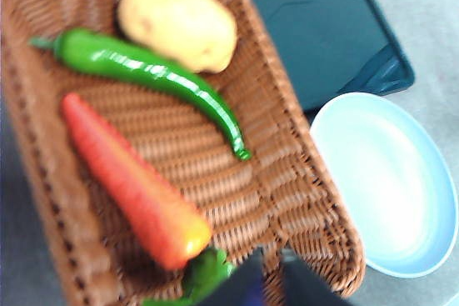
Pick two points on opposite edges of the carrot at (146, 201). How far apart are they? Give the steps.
True size: about 13.5 cm
Edges: (61, 109), (196, 256)
Size in pixels = sqrt((196 - 61)^2 + (256 - 109)^2) = 200 px
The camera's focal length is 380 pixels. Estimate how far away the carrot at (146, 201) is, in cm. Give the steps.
Distance from the camera = focal length * true size / size in pixels = 380 * 13.5 / 200 = 25.6 cm
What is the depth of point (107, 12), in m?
0.302
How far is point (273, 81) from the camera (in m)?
0.310
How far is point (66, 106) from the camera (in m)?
0.253
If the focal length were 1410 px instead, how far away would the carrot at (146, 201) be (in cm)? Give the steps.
Distance from the camera = focal length * true size / size in pixels = 1410 * 13.5 / 200 = 95.2 cm
